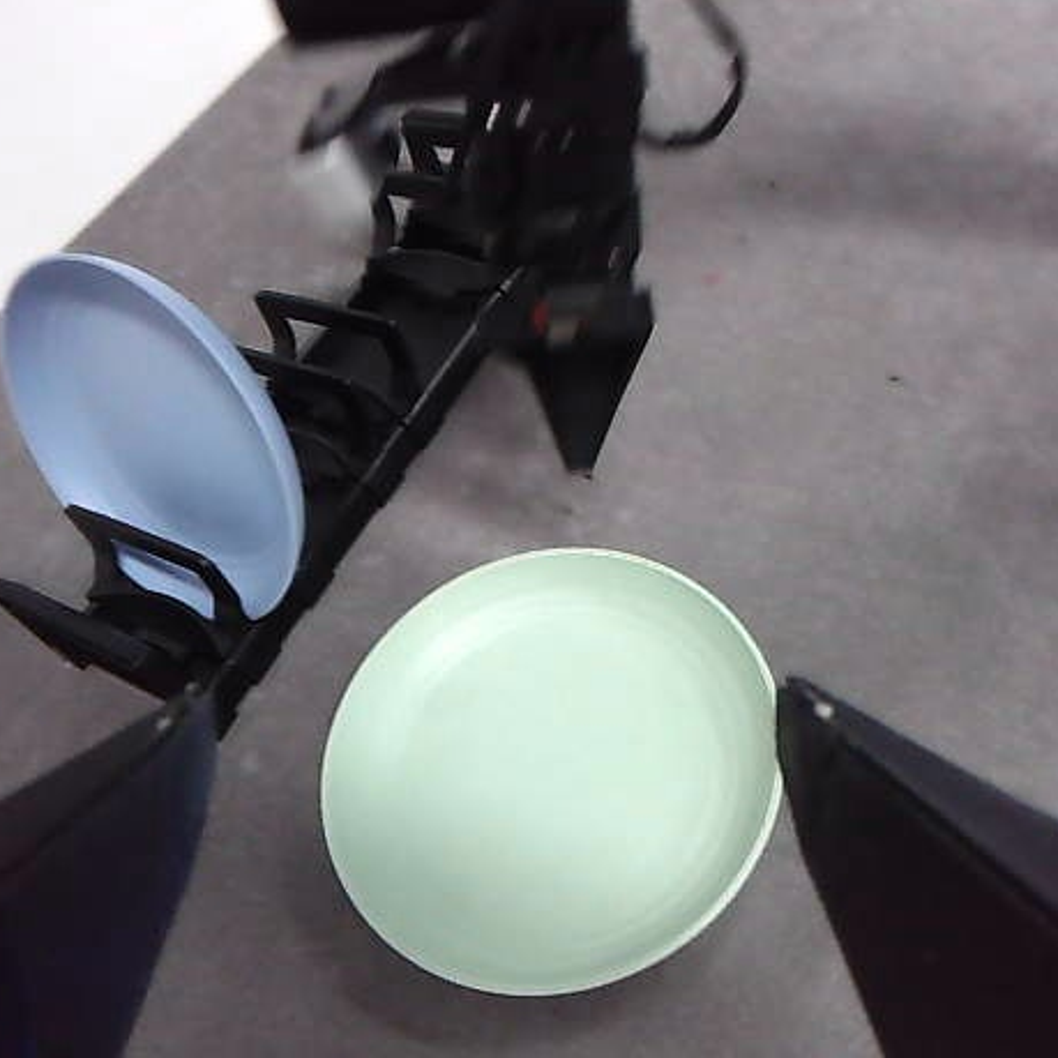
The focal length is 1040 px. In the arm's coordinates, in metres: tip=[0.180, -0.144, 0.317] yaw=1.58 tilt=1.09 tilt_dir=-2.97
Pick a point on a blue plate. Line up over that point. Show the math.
Blue plate: at (146, 425)
Where the gripper would land: below the image
Offset right in the image ≈ -0.249 m
Offset up in the image ≈ 0.314 m
Image right, in the arm's axes = (cos(yaw), sin(yaw)) = (cos(1.58), sin(1.58)) = (-0.009, 1.000)
Image up, in the arm's axes = (-sin(yaw), cos(yaw)) = (-1.000, -0.009)
Move = offset right * image right + offset up * image up = -0.249 * (-0.009, 1.000) + 0.314 * (-1.000, -0.009) = (-0.312, -0.252) m
New position = tip + move = (0.180, -0.144) + (-0.312, -0.252) = (-0.132, -0.396) m
Length of the move = sqrt((-0.312)^2 + (-0.252)^2) = 0.401 m
Already lined up (within 0.02 m)? 0.401 >= 0.02, so no
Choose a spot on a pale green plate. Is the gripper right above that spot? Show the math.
Pale green plate: at (549, 764)
Where the gripper would land: below the image
Offset right in the image ≈ -0.071 m
Offset up in the image ≈ 0.150 m
Image right, in the arm's axes = (cos(yaw), sin(yaw)) = (cos(1.58), sin(1.58)) = (-0.009, 1.000)
Image up, in the arm's axes = (-sin(yaw), cos(yaw)) = (-1.000, -0.009)
Move = offset right * image right + offset up * image up = -0.071 * (-0.009, 1.000) + 0.150 * (-1.000, -0.009) = (-0.149, -0.072) m
New position = tip + move = (0.180, -0.144) + (-0.149, -0.072) = (0.031, -0.216) m
Length of the move = sqrt((-0.149)^2 + (-0.072)^2) = 0.165 m
Lined up (within 0.02 m)? 0.165 >= 0.02, so no
